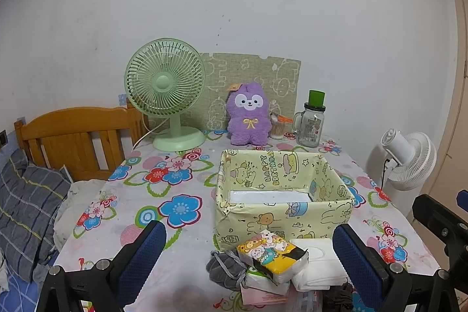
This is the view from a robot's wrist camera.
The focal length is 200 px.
Input: Which of the colourful tissue pack or the green desk fan would a ball rolled straight from the camera at constant speed take longer to hit, if aimed at each in turn?
Output: the green desk fan
Input: By the rule that equal-sized things look smaller with distance, which of two equal-sized objects at these positions would seem largest, the grey drawstring pouch or the purple plush?
Output: the grey drawstring pouch
Input: To touch the purple plush, would the camera have to travel farther than the colourful tissue pack is from it?
Output: yes
Input: A box must be placed so both the green desk fan and the colourful tissue pack are to its left in the image. Which one should it sit just beside, the green desk fan or the colourful tissue pack?
Output: the colourful tissue pack
Input: Starting above the green desk fan, does the gripper need to move right in the image to reach the purple plush?
Output: yes
